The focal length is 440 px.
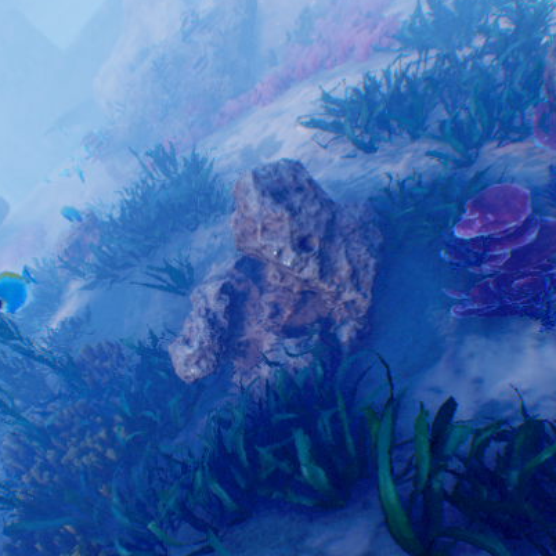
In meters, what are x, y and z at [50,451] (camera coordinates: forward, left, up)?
(7.08, 4.06, -3.10)

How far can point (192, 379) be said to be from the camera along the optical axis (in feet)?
21.6

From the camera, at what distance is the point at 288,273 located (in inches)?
252

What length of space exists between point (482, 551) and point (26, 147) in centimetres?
3991

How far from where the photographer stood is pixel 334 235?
6.47m

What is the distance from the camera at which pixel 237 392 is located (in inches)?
288

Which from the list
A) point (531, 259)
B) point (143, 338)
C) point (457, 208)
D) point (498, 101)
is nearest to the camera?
point (531, 259)

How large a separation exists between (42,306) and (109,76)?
1907 centimetres

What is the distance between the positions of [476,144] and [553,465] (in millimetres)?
4898

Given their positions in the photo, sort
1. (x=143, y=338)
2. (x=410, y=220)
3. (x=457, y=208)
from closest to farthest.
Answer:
(x=457, y=208)
(x=410, y=220)
(x=143, y=338)

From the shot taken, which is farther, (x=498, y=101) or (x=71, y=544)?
(x=498, y=101)

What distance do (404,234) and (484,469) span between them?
13.3ft

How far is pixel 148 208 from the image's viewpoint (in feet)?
36.7

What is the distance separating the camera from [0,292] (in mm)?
4229

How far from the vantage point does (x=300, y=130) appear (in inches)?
443

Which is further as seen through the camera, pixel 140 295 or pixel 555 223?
pixel 140 295

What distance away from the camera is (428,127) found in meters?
8.93

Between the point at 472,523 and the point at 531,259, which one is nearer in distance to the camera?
the point at 472,523

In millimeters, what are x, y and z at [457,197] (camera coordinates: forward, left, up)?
(6853, -2436, 1066)

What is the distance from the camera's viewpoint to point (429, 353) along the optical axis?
6127 millimetres

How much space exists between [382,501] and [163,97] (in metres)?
18.6

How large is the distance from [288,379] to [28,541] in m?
4.74

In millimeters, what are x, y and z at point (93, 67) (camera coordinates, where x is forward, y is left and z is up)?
(31659, 13152, 14640)
